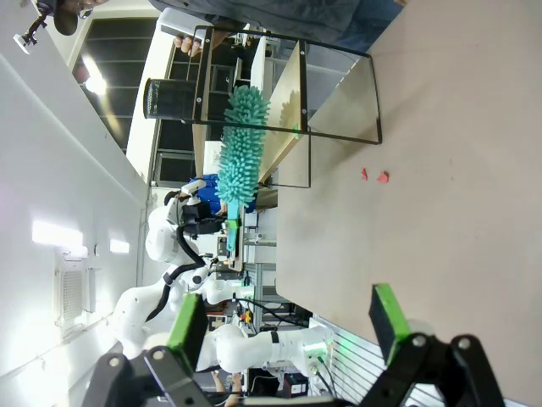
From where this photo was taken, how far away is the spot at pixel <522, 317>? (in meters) 0.221 meters
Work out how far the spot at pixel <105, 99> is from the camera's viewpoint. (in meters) 4.745 meters
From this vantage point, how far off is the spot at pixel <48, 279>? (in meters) 2.118 meters
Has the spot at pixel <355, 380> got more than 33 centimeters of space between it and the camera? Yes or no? Yes
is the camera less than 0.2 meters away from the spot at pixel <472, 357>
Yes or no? Yes
